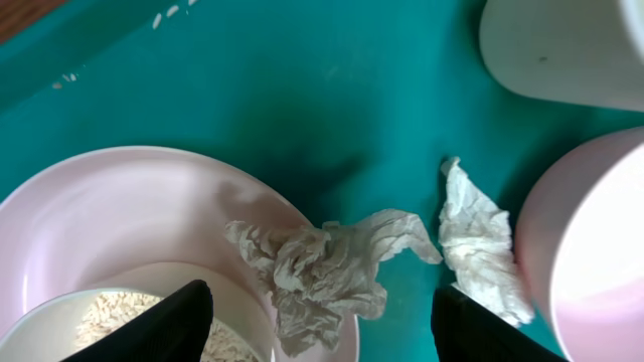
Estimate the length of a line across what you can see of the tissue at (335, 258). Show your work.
True size ≈ 6.9 cm
Edge pixels: (271, 291), (419, 217)
Size in pixels = √((419 - 271)² + (291 - 217)²) = 165 px
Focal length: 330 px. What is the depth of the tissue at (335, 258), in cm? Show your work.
Distance from the camera = focal length × true size / size in pixels = 330 × 6.9 / 165 = 13.8 cm
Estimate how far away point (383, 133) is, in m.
0.155
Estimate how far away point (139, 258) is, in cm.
16.5
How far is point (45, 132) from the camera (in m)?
0.158
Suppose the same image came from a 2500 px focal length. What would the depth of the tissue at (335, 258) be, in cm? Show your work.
Distance from the camera = focal length × true size / size in pixels = 2500 × 6.9 / 165 = 104.5 cm
